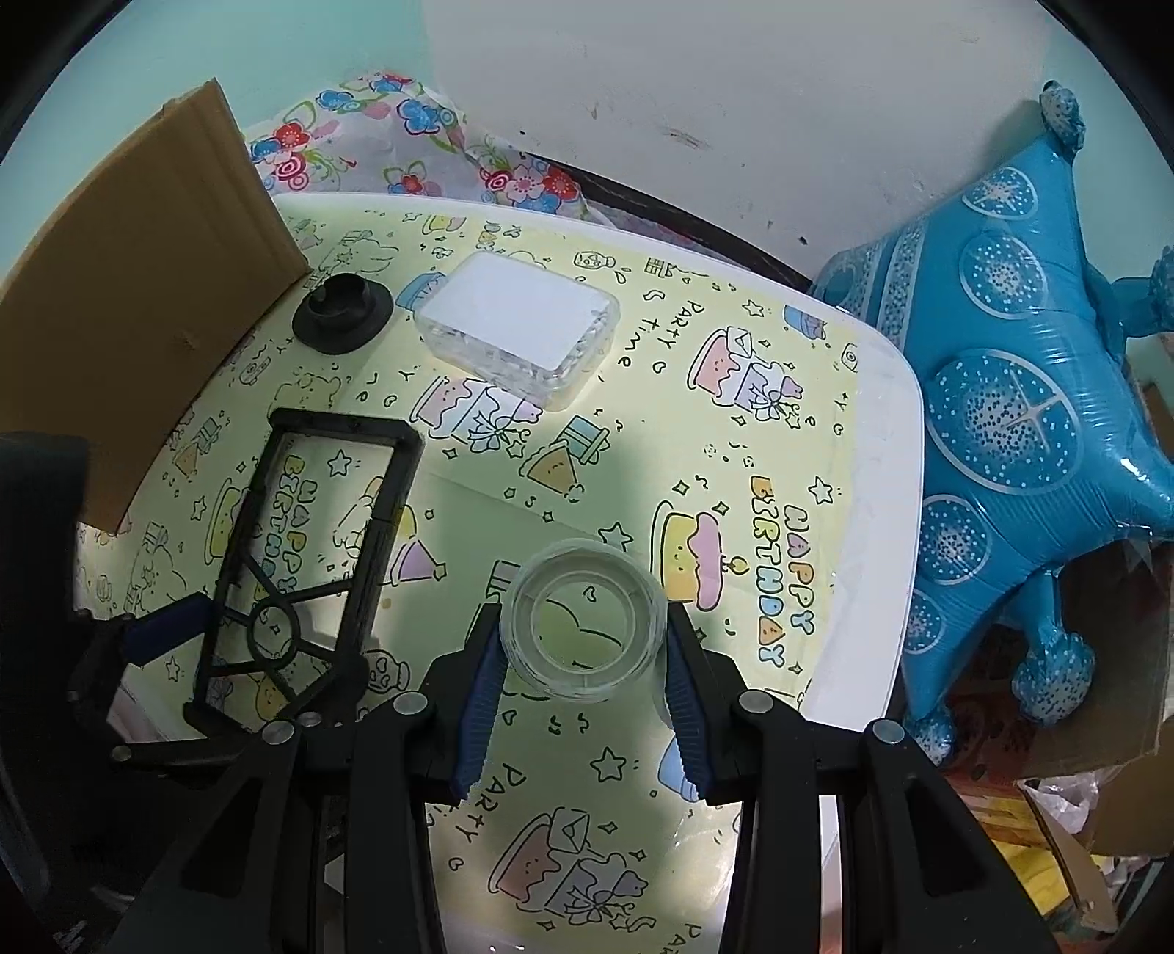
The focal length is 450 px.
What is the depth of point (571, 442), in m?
0.195
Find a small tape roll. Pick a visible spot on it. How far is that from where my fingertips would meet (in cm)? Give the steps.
Where the fingertips would meet: pixel (578, 620), depth ≈ 12.9 cm
Small tape roll: pixel (572, 561), depth ≈ 12.1 cm
Ahead = object depth - fingertip depth = 12.1 - 12.9 = -0.8 cm
Right of the fingertips ≈ -0.2 cm
Down from the fingertips ≈ -1.9 cm
Straight-line distance = sqrt(ahead^2 + right^2 + down^2) = sqrt((-0.8)^2 + (-0.2)^2 + (-1.9)^2) = 2.1 cm
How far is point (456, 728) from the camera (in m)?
0.069
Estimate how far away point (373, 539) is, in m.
0.174
